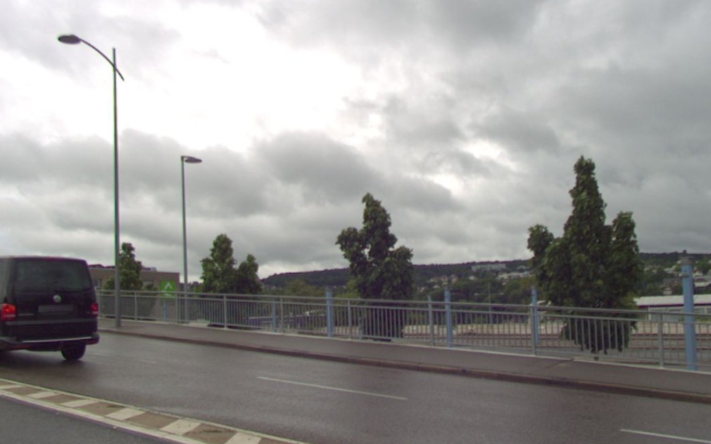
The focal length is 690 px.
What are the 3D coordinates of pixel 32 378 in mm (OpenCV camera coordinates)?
(-5061, 2385, 10588)

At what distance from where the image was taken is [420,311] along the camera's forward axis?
15565 mm

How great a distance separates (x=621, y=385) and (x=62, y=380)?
28.5 feet

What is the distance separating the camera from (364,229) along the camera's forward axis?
17827 mm

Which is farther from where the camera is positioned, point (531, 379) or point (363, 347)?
point (363, 347)

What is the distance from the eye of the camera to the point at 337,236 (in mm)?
18381

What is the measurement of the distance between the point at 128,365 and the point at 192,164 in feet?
45.3

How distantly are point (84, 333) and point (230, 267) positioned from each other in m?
10.4

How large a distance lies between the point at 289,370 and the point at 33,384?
13.8ft

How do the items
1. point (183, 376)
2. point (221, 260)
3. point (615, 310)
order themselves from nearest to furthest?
point (183, 376)
point (615, 310)
point (221, 260)

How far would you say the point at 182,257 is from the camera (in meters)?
24.3

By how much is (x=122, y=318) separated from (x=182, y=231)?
12.5 meters

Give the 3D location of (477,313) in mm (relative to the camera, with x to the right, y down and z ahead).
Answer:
(2637, 1922, 14736)

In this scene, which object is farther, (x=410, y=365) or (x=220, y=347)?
(x=220, y=347)

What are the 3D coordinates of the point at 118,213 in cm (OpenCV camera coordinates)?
(-741, -25, 2145)

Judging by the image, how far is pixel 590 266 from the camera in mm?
13703

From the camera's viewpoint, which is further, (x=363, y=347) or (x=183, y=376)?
(x=363, y=347)

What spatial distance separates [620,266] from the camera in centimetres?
1387

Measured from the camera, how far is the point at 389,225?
17901mm

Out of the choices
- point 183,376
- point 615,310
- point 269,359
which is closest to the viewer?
point 183,376

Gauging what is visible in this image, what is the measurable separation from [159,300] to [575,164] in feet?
46.2

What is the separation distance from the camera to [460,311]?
14926mm

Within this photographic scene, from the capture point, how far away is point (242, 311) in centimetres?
2198
